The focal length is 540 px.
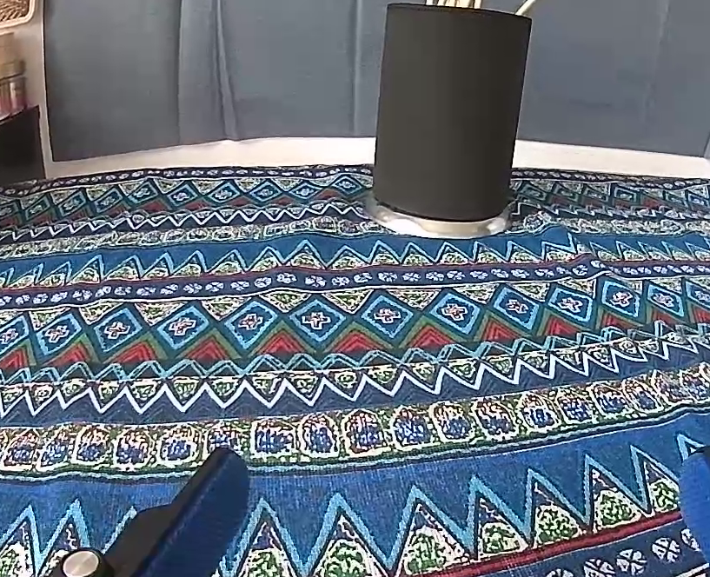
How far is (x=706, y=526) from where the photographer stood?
81 millimetres

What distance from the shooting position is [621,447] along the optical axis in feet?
0.630

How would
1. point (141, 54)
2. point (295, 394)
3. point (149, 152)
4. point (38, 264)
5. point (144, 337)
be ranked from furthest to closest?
1. point (149, 152)
2. point (141, 54)
3. point (38, 264)
4. point (144, 337)
5. point (295, 394)

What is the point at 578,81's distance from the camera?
1.993ft

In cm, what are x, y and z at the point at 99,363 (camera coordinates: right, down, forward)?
(-12.7, 3.5, 24.0)

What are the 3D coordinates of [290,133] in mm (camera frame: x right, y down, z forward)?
(-80, -182, 613)

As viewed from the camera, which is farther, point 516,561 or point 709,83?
point 709,83

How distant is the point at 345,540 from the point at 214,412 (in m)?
0.082

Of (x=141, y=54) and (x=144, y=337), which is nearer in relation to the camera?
(x=144, y=337)

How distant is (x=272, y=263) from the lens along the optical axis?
33.3 cm

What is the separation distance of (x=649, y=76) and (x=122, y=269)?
67.4cm

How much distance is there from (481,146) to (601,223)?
0.146m

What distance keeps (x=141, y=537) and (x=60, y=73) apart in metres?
0.638

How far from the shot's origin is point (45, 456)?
18.5cm

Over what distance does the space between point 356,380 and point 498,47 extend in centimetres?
24.2

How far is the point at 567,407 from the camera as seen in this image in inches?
8.43

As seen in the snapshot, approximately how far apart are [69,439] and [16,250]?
234mm

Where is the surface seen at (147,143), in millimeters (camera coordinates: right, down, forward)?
(-256, -171, 596)

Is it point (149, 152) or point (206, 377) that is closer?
point (206, 377)

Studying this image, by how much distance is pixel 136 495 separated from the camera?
6.79 inches

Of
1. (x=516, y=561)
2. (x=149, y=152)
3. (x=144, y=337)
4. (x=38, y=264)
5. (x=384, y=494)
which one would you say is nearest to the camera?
(x=516, y=561)

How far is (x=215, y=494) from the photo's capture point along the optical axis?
0.321ft

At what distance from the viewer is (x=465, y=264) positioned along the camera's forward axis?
13.48 inches
